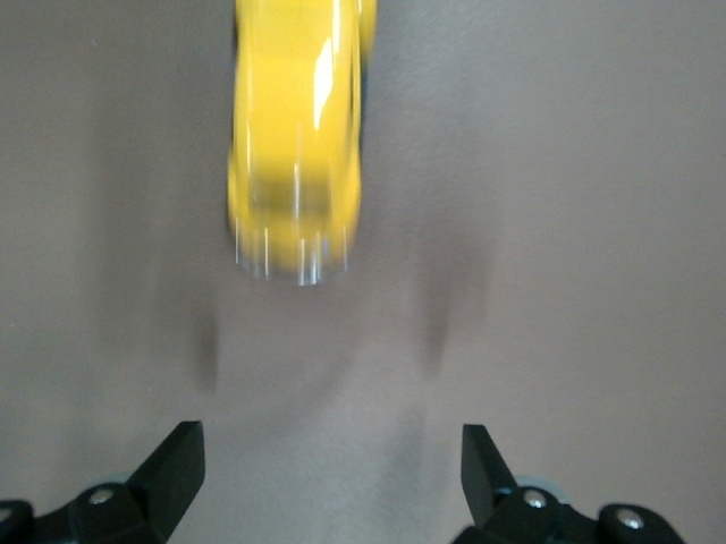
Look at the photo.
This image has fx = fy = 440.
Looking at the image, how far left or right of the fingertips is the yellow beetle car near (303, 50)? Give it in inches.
Left: 0.3 inches
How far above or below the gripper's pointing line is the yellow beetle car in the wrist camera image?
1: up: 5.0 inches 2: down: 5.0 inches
1: up: 5.0 inches
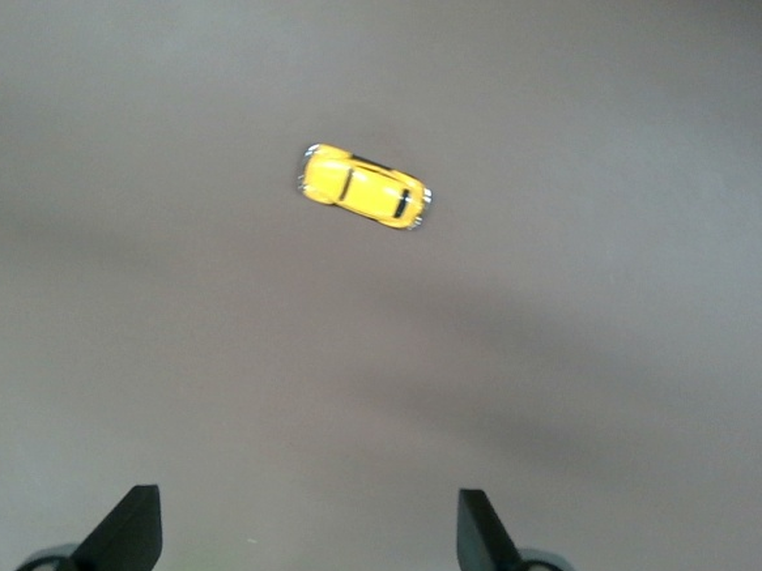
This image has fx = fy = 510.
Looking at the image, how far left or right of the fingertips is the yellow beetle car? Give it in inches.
Right: 0.2 inches
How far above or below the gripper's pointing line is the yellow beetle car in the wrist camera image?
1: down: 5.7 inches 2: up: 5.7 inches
2: up: 5.7 inches
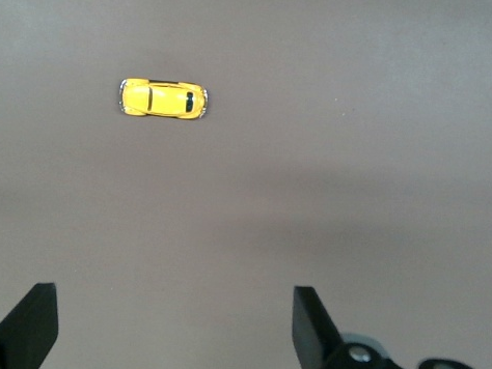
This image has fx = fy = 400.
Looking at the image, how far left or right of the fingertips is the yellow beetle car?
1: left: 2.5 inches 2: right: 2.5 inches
1: left: 2.5 inches
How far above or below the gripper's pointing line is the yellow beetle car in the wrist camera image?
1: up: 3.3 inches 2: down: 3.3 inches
1: up: 3.3 inches
